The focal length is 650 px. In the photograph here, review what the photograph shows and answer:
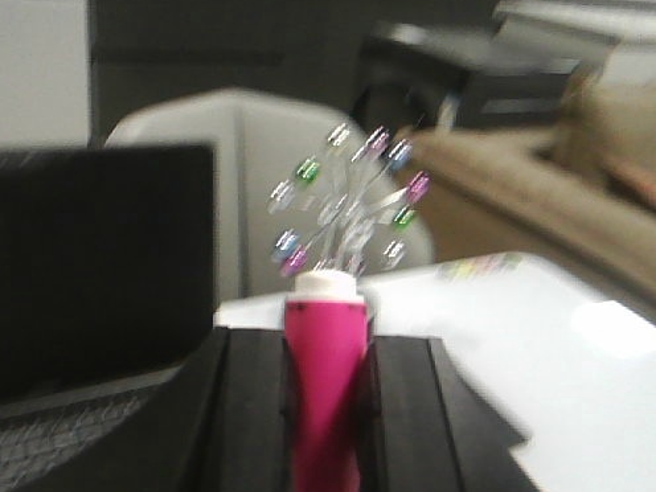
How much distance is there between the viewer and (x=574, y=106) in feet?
5.340

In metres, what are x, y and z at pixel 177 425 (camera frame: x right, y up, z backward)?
(-0.019, -0.023, -0.083)

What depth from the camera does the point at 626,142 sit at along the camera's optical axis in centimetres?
164.0

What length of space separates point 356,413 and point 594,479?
0.521 metres

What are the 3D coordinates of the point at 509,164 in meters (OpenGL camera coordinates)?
(0.419, 0.188, -1.495)

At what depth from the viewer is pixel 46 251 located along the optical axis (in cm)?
52.9

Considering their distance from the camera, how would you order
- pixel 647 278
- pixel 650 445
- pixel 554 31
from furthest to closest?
pixel 554 31 > pixel 647 278 > pixel 650 445

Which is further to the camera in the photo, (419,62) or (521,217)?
(419,62)

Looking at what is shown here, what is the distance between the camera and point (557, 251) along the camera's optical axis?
4.373ft

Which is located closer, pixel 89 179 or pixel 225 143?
pixel 89 179

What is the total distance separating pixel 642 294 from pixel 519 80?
890mm

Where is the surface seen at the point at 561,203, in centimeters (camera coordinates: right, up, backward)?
(48.5, 9.0, -135.2)

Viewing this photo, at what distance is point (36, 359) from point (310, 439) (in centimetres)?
50.6

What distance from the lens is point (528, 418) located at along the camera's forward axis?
0.614 meters

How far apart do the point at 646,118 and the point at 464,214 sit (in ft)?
1.879

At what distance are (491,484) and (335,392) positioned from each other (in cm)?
3.7

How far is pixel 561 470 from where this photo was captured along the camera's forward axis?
0.557 metres

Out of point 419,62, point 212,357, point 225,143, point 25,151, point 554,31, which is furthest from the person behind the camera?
point 554,31

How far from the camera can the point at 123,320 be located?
0.578m

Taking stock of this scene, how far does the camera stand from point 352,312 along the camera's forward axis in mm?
115

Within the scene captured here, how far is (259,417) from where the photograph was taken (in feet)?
0.300

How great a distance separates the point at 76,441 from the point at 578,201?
43.82 inches

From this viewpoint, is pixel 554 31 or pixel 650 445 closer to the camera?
pixel 650 445
